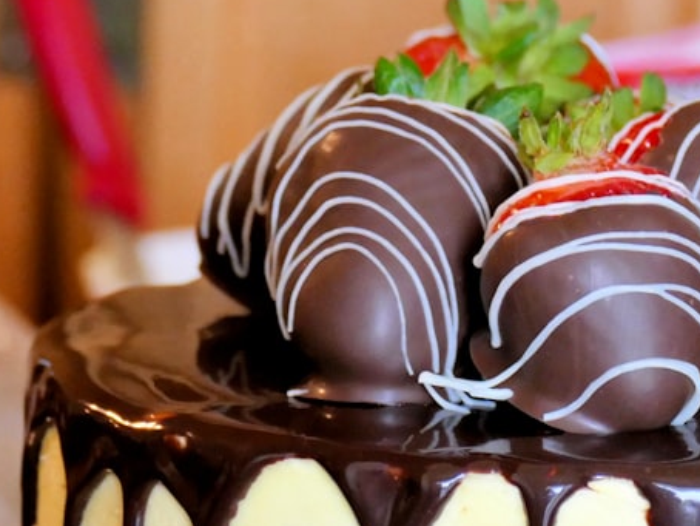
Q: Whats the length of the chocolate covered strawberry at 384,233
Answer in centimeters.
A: The physical length of the chocolate covered strawberry at 384,233 comes to roughly 5.2 centimetres.
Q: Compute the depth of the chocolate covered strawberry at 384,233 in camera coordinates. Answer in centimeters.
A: The chocolate covered strawberry at 384,233 appears at a camera distance of 42.4 centimetres.
